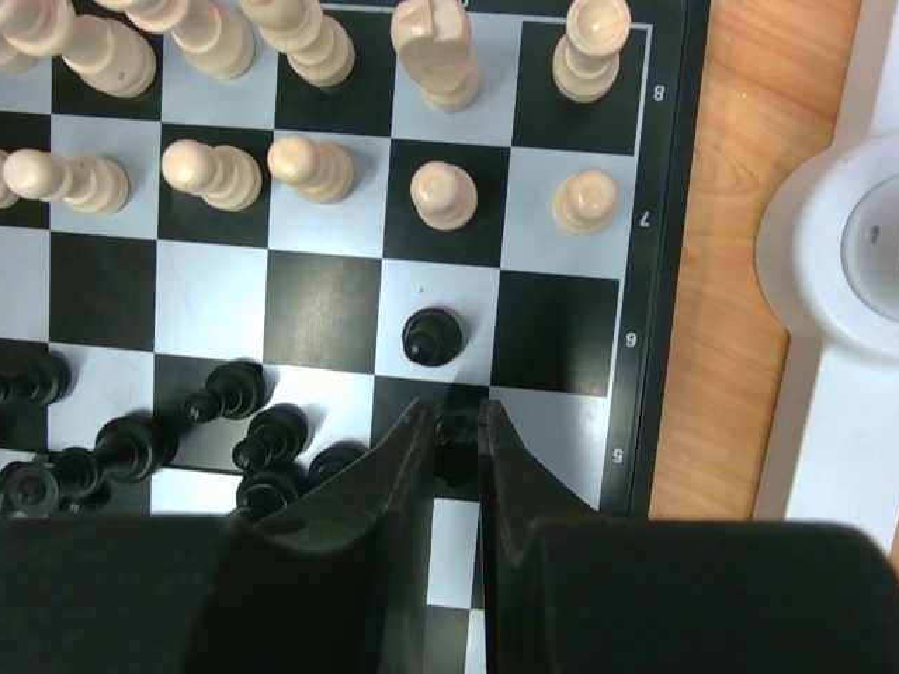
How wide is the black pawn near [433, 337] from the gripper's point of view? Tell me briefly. A grasp on the black pawn near [433, 337] requires a jaw opening of about 0.016 meters.
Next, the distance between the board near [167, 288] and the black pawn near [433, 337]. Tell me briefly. The 3D distance between the board near [167, 288] and the black pawn near [433, 337] comes to 0.077 meters.
